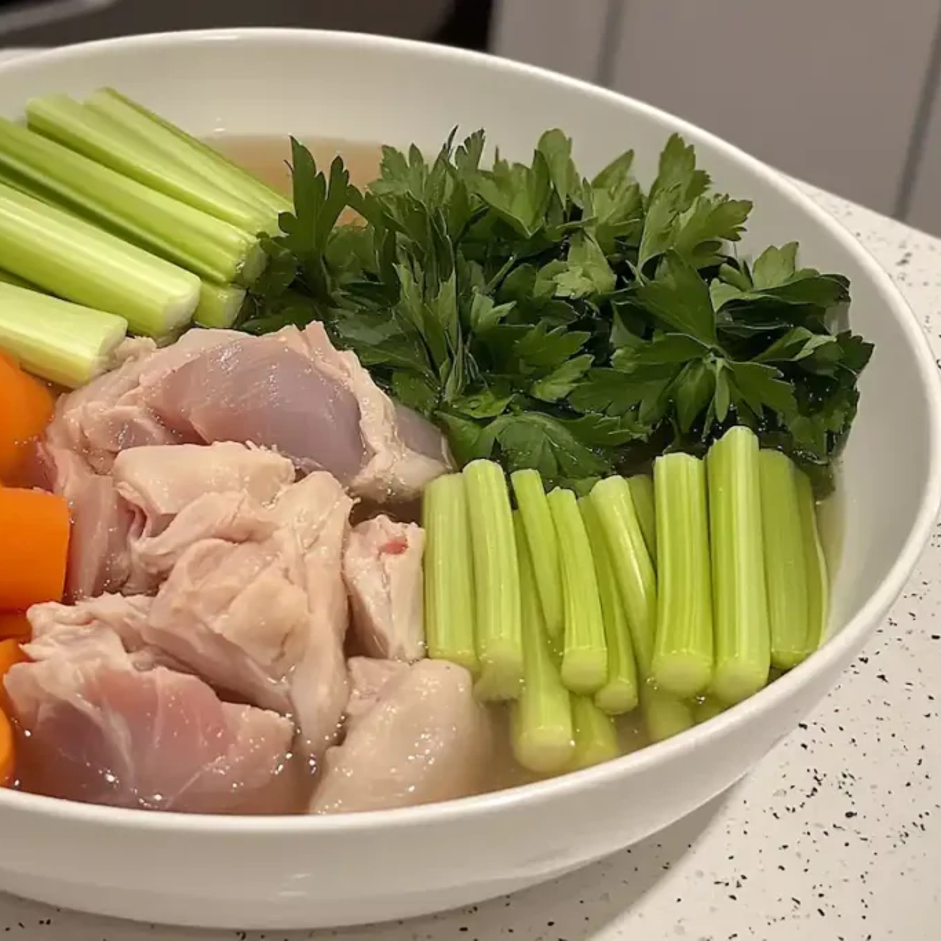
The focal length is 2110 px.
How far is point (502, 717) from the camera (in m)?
0.445
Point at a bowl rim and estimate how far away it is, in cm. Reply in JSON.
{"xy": [262, 827], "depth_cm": 36.2}
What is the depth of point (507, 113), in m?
0.582
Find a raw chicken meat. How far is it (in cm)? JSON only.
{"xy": [407, 740], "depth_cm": 42.6}
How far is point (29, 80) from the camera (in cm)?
58.0
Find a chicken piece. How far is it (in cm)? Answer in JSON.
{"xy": [138, 730], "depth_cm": 42.2}
